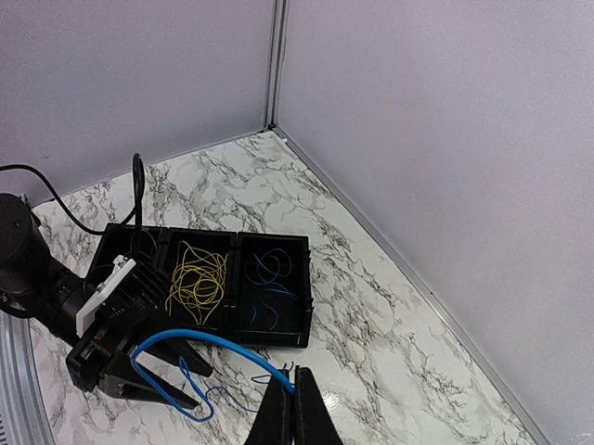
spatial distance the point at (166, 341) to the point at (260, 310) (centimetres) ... 29
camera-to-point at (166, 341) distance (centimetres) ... 25
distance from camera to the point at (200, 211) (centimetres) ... 66
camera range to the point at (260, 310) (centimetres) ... 53
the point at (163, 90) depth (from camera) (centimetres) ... 69
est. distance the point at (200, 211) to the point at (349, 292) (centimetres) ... 35
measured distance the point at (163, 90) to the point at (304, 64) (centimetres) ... 35
